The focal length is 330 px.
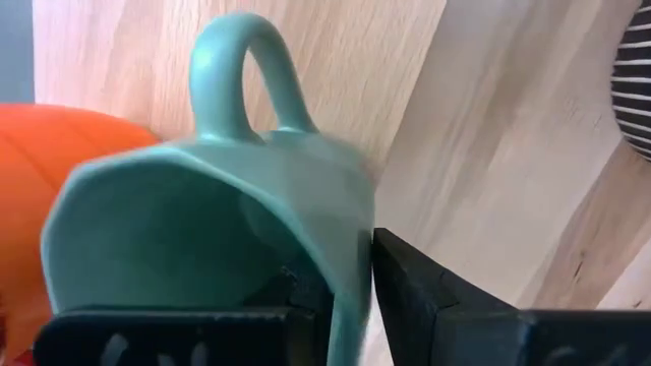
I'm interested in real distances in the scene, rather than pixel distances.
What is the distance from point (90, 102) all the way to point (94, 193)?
137 millimetres

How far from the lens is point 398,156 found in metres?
0.202

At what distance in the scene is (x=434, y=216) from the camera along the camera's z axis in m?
0.210

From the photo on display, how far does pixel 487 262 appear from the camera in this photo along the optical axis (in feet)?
0.700

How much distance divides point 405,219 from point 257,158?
0.498ft

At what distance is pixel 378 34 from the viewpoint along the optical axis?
0.143 metres

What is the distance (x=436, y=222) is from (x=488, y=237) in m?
0.034

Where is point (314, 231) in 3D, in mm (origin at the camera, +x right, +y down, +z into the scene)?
(-3, 10, 76)

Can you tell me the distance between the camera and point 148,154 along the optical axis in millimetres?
70

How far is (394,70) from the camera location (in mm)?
147

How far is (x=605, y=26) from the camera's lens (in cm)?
16.3

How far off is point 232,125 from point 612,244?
0.231 meters

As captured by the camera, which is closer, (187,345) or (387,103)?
(187,345)

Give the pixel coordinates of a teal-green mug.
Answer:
[203, 224]

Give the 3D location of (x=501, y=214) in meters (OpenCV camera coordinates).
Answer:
(0.107, 0.017, 0.202)

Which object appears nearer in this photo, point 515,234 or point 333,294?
point 333,294

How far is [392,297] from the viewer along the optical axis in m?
0.081

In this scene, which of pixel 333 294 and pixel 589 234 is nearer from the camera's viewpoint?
pixel 333 294

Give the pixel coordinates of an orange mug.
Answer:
(52, 142)
